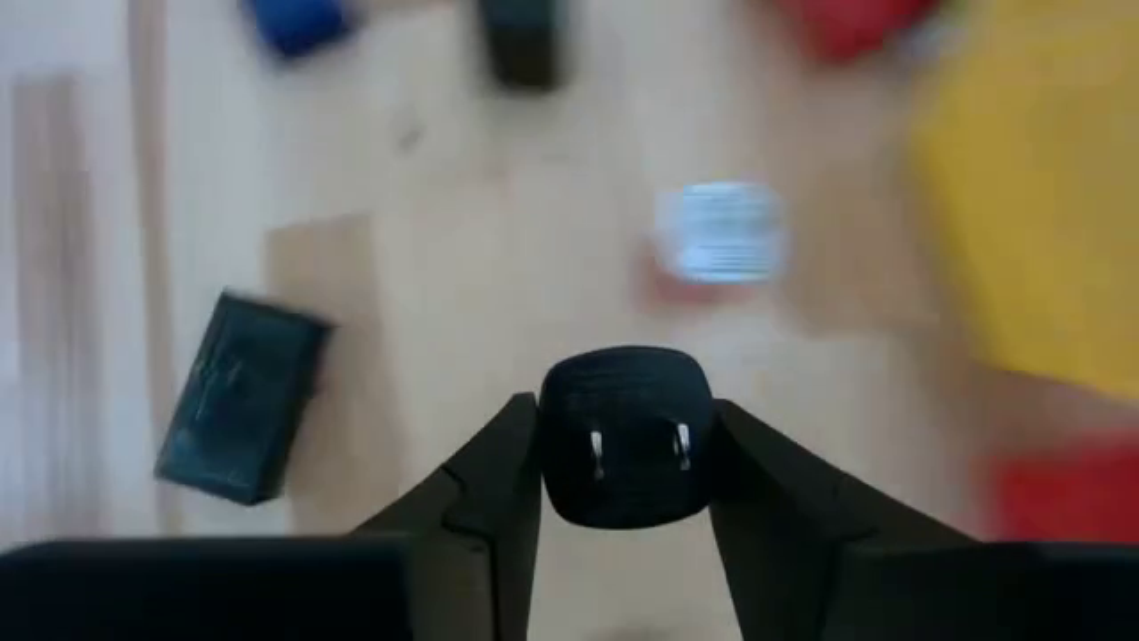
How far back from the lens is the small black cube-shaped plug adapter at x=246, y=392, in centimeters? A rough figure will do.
The small black cube-shaped plug adapter at x=246, y=392 sits about 18 centimeters away.
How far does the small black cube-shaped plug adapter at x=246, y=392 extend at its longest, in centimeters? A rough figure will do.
Roughly 6 centimeters at its longest.
